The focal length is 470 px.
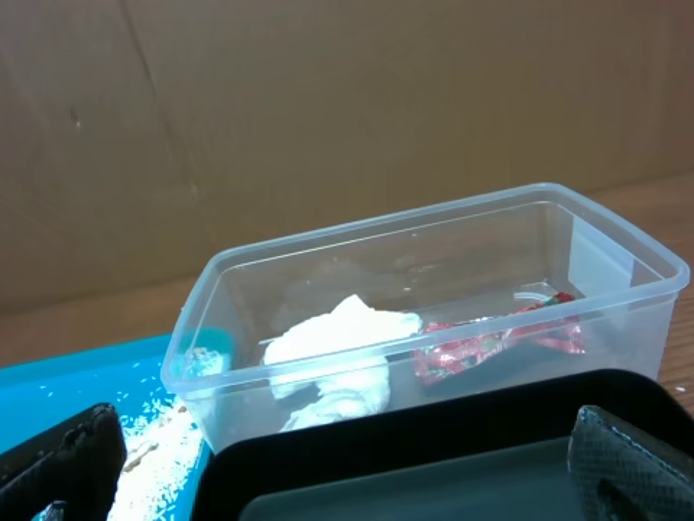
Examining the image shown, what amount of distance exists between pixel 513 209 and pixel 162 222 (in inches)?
17.05

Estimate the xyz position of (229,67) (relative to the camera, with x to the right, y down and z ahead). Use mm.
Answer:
(-134, -219, 529)

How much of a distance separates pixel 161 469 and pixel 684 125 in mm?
695

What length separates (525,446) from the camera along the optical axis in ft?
0.951

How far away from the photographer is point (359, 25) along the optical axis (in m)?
0.518

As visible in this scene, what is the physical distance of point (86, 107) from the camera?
21.21 inches

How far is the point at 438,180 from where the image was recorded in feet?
1.989

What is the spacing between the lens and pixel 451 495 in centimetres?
27.2

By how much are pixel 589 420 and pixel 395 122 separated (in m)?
0.520

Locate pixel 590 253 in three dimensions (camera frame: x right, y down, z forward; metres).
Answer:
(0.189, -0.005, 0.364)

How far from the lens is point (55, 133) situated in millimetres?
550

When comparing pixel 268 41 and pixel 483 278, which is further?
pixel 268 41

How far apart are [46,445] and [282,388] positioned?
8.72 inches

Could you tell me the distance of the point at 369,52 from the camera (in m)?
0.532

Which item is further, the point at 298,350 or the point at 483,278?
the point at 483,278

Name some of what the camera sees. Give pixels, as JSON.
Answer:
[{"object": "clear tub", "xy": [320, 261]}]

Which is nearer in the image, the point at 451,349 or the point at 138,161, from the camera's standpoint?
the point at 451,349

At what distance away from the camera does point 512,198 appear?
1.377 ft
